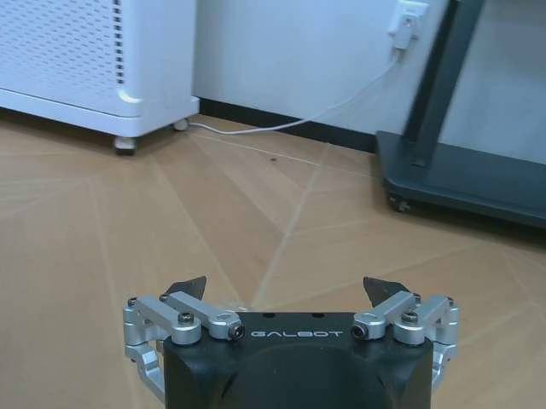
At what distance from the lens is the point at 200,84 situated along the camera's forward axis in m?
1.183

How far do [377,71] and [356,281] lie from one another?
2.487 feet

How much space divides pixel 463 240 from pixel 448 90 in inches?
12.53

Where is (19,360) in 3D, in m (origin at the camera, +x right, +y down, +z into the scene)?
(-0.237, 0.145, 0.316)

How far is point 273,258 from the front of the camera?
519 millimetres

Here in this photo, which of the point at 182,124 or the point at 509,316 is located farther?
the point at 182,124

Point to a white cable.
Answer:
(289, 123)

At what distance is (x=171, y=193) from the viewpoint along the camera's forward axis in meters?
0.654

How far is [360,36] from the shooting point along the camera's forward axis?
980 mm

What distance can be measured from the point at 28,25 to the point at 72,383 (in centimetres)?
71.4

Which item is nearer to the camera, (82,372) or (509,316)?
(82,372)

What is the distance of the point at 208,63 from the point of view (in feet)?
3.742

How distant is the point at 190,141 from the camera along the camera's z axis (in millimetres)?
936

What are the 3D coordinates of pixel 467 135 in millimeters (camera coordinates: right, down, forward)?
(608, -226, 1013)

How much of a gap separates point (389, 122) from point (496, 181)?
1.301 ft

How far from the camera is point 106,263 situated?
45.2 centimetres

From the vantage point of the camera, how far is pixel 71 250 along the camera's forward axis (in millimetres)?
465

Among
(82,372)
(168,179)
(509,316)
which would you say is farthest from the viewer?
(168,179)
